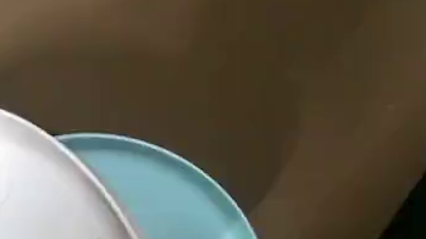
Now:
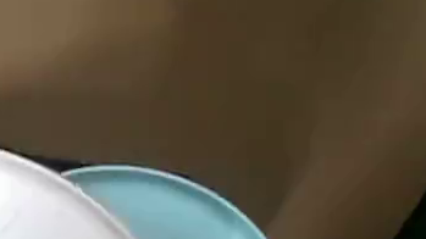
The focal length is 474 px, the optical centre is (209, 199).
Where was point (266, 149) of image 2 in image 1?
[254, 135]
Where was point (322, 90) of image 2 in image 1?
[311, 81]
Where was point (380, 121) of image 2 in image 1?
[368, 117]
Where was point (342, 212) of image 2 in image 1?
[328, 207]
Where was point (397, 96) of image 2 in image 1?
[385, 94]
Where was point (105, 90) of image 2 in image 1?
[98, 60]
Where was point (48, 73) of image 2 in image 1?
[43, 38]
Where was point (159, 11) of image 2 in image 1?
out of view
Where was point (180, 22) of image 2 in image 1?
out of view
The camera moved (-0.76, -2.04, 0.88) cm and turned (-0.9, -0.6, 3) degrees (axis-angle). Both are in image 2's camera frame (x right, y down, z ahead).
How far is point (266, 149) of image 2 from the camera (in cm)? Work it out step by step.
In image 1: (254, 135)
Lens distortion: small
Corrected for the turn = (254, 135) rotated by (0.9, 0.6, -3) degrees = (256, 125)
Disparity in y = 125 - 149 = -24 px
Pixels from centre = 125 - 199 = -74 px
Depth = (focal length * move down - pixels from centre * move ahead) / disparity = (474 * (-2.04) - (-74) * 0.88) / (-24) = (-966.96 - (-65.12)) / (-24) = -901.84 / (-24) = 37.6 cm
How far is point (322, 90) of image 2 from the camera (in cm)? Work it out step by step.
In image 1: (311, 81)
Lens distortion: small
Corrected for the turn = (311, 81) rotated by (0.9, 0.6, -3) degrees = (310, 67)
Disparity in y = 67 - 90 = -23 px
Pixels from centre = 67 - 199 = -132 px
Depth = (focal length * move down - pixels from centre * move ahead) / disparity = (474 * (-2.04) - (-132) * 0.88) / (-23) = (-966.96 - (-116.16)) / (-23) = -850.8 / (-23) = 37.0 cm
